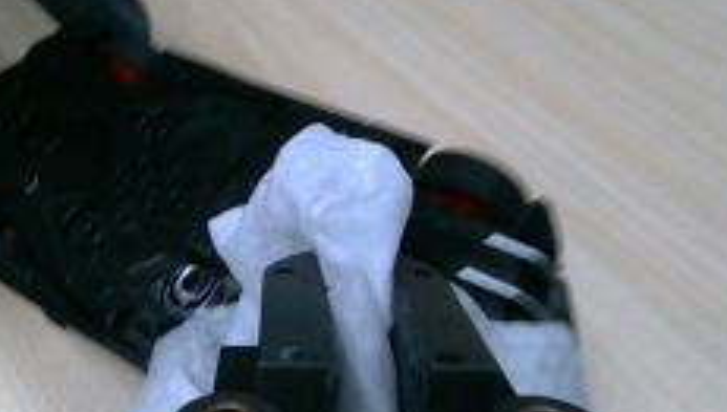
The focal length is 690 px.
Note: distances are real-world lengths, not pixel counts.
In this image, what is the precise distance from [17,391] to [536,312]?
113 millimetres

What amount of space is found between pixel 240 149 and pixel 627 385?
0.328 feet

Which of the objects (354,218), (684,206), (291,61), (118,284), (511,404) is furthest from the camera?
(291,61)

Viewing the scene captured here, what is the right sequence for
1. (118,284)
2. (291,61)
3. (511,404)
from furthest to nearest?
(291,61) → (118,284) → (511,404)

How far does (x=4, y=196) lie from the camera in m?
0.147

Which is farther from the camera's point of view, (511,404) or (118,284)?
(118,284)

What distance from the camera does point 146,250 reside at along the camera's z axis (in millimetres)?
140

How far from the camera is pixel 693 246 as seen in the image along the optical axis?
7.03 inches

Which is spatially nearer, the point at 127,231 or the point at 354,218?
the point at 354,218

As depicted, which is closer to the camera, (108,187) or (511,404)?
(511,404)

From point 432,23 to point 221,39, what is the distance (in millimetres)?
68

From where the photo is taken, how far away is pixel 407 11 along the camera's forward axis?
232 mm

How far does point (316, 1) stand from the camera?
234 millimetres

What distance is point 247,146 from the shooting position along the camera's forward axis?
156mm

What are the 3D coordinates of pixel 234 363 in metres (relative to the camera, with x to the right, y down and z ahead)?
(-0.016, 0.020, 0.082)

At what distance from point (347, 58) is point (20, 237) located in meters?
0.115

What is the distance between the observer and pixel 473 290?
0.113 meters

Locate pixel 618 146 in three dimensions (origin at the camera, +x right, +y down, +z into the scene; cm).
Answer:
(6.9, -1.6, 19.9)

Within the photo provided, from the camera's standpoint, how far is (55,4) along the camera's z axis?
176 millimetres

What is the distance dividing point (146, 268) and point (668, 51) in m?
0.172

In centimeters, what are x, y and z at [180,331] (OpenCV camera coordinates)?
(-3.0, 2.0, 10.7)

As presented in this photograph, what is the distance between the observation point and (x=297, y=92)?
206mm
